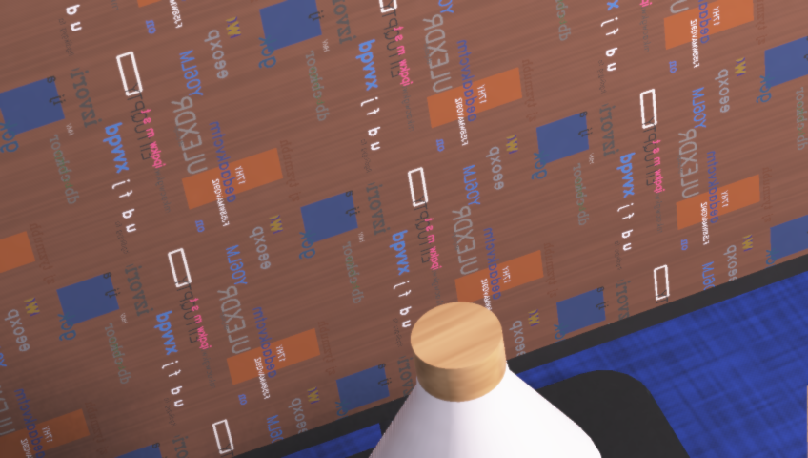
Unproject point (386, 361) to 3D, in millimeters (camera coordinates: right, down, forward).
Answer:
(-7, 54, 1038)

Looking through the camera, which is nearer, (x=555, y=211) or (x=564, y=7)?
(x=564, y=7)

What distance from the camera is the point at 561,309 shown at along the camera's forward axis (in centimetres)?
105.5

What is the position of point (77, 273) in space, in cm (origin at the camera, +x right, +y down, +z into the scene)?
(-12.2, 1.7, 95.1)

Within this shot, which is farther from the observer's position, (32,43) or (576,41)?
(576,41)

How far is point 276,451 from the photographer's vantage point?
105.1cm

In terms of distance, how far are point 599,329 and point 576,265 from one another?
42 mm

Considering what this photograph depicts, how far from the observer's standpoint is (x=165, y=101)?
0.913m

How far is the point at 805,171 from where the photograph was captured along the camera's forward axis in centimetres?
105.3

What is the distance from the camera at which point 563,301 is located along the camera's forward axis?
105.2 cm

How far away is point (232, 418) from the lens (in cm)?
102.8

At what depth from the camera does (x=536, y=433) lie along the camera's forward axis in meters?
0.850

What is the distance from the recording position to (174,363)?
3.273ft

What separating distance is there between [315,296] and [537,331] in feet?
0.355

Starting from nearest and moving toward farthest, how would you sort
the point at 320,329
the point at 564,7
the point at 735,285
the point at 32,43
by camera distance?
the point at 32,43 → the point at 564,7 → the point at 320,329 → the point at 735,285

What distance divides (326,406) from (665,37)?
0.682ft

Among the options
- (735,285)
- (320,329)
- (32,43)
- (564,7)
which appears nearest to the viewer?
(32,43)

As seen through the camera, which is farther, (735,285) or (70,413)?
(735,285)

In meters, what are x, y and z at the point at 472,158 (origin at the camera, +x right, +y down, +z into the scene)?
(0.026, -0.027, 0.983)

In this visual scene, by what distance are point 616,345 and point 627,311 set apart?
0.176 meters

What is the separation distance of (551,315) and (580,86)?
119 mm

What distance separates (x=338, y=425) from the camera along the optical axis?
1.054 metres

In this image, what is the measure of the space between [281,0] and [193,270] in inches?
4.86
